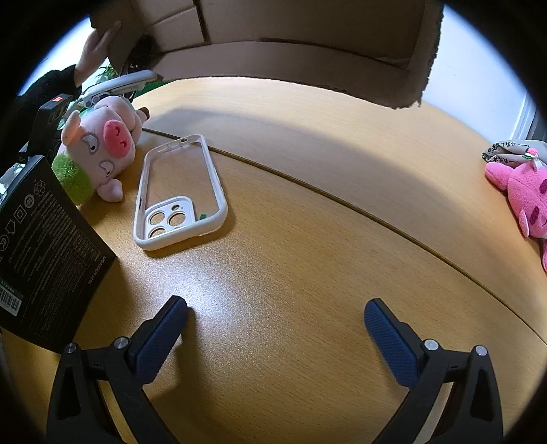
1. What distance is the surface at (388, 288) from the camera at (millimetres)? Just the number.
118
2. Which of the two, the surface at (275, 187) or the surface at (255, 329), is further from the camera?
surface at (275, 187)
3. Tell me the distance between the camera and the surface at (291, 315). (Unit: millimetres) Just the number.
110
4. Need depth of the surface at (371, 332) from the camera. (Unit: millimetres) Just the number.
97
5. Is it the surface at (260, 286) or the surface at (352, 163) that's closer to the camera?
surface at (260, 286)
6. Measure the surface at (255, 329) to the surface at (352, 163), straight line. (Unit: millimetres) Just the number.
175
